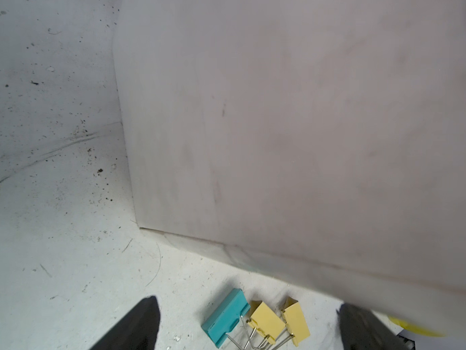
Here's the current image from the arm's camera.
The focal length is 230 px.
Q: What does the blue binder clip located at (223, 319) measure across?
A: approximately 28mm
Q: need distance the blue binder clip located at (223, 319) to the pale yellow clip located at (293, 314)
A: approximately 113mm
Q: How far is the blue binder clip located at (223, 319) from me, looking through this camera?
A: approximately 238mm
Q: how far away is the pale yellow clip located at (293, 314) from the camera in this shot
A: approximately 305mm
